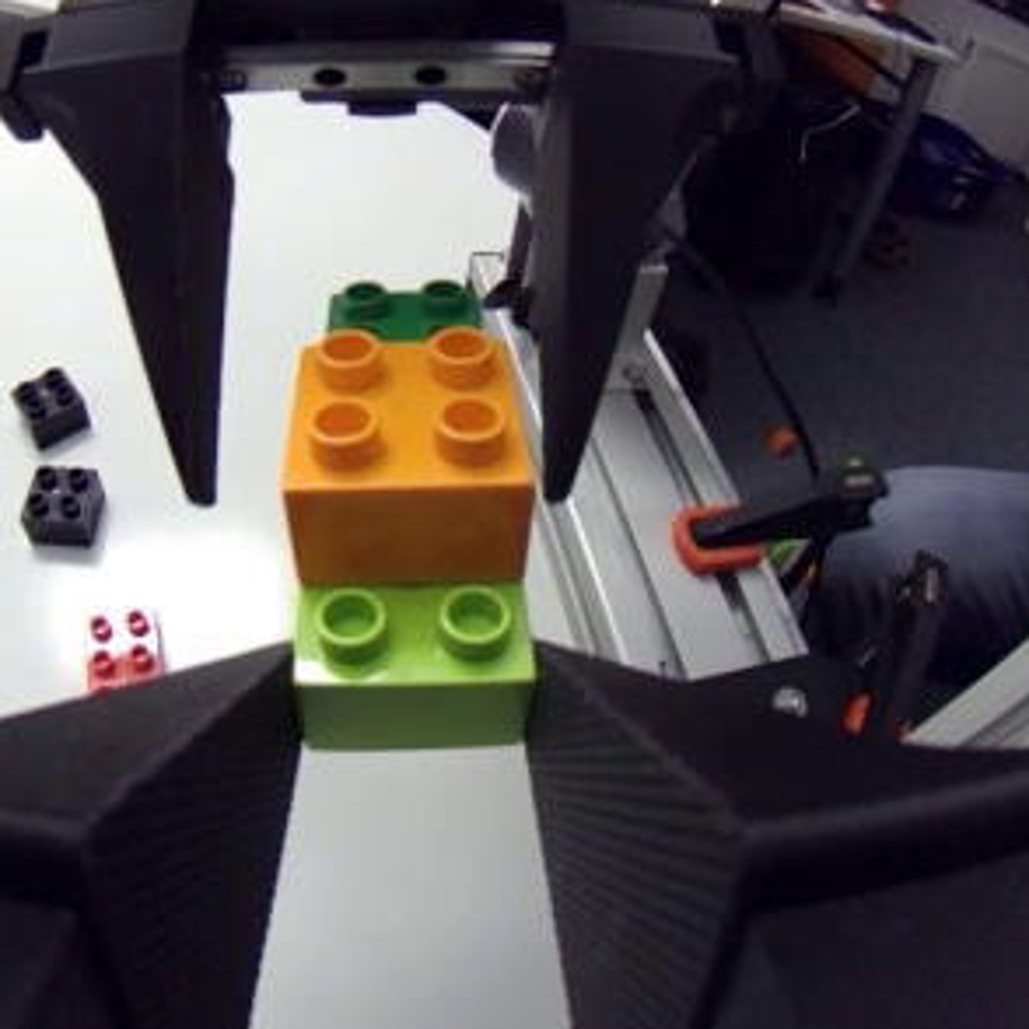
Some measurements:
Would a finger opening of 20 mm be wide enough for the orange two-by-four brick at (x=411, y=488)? no
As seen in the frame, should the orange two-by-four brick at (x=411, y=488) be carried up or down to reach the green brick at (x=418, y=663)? down
